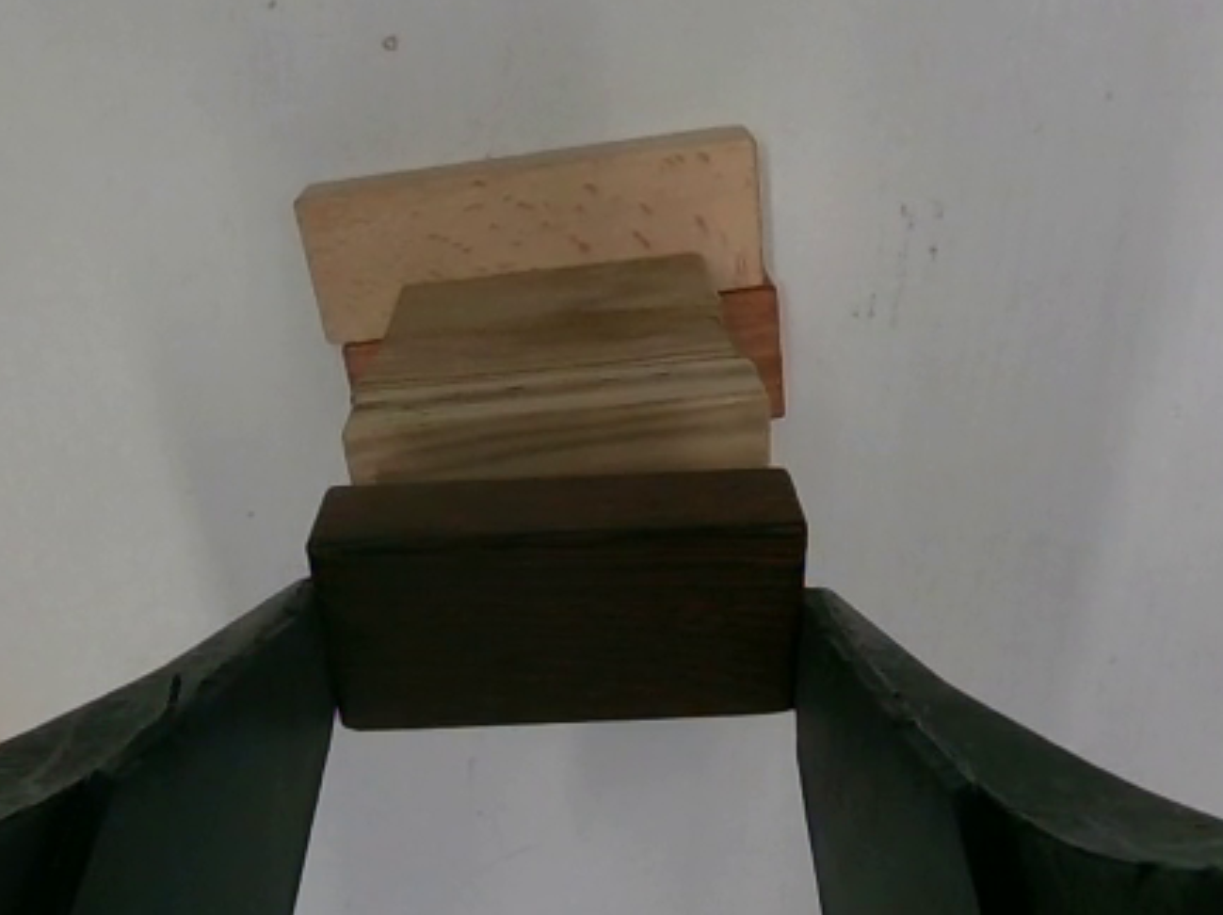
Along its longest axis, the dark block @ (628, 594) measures 2.3 inches.
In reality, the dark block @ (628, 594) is 1.3 inches wide.
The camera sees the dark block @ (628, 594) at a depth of 5.4 inches.
